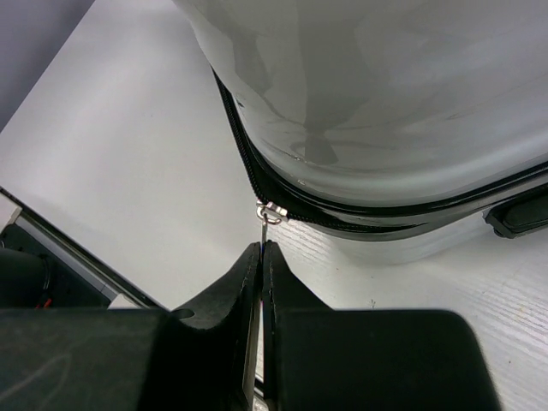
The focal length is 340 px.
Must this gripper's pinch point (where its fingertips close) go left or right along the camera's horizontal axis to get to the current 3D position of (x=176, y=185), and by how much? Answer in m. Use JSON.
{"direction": "left", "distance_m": 0.088}

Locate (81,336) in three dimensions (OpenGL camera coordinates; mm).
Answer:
(-18, -12, -31)

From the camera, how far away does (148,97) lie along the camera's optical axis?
39.6 cm

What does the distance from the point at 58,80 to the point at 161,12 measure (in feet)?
0.594

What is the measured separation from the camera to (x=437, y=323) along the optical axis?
3.2cm

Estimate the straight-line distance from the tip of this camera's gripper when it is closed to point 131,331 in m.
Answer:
0.115

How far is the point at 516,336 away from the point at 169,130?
13.58 inches

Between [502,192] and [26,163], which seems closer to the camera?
[502,192]

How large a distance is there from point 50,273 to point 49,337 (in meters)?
0.375

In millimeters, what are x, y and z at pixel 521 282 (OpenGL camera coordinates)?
(153, -44, -201)

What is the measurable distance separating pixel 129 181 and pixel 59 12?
1.189 feet

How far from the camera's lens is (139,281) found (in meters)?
0.306

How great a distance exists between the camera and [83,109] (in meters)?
0.434

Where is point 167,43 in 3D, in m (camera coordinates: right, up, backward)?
(-0.132, 0.211, -0.422)

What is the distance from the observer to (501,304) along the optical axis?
0.658ft

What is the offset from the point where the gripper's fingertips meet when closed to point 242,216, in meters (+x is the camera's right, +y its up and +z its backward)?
(-0.020, 0.013, -0.142)

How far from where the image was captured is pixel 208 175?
0.321 m

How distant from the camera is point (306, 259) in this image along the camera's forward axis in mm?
257

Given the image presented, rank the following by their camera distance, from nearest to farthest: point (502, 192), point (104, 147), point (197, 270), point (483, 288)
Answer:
point (502, 192) → point (483, 288) → point (197, 270) → point (104, 147)

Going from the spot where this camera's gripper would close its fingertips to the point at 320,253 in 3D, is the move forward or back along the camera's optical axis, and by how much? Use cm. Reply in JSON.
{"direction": "forward", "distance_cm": 10.5}

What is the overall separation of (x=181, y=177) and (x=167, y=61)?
173 mm

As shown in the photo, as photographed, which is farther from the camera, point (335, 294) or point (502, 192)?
point (335, 294)

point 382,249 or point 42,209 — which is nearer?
point 382,249

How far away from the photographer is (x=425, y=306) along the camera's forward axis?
0.711 ft

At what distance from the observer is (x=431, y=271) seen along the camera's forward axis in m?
0.222

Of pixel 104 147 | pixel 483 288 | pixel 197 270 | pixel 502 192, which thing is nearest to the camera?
pixel 502 192

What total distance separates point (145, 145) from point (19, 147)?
0.225 metres
